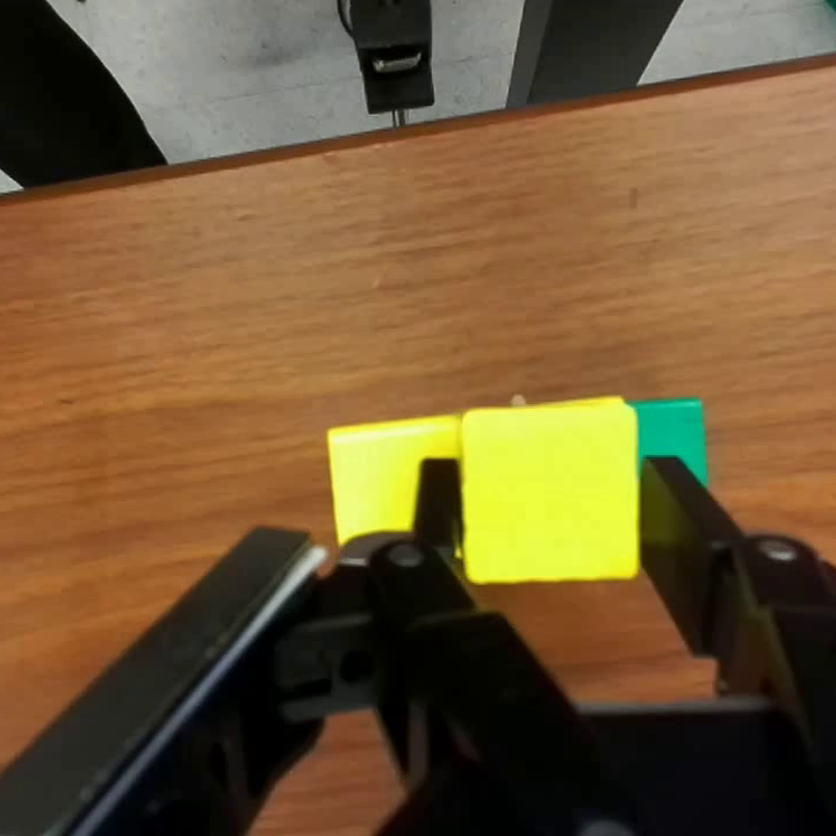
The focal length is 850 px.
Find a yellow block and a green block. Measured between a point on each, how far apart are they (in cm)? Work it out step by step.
Yellow block: pixel (546, 454), depth ≈ 15.4 cm
Green block: pixel (670, 419), depth ≈ 19.8 cm
Difference across the image ≈ 3.6 cm
Depth difference = 19.8 - 15.4 = 4.4 cm
Straight-line distance = √(difference across the image² + depth difference²) = √(3.6² + 4.4²) = 5.7 cm
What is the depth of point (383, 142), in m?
0.228
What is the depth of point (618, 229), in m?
0.225
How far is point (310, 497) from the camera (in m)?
0.230
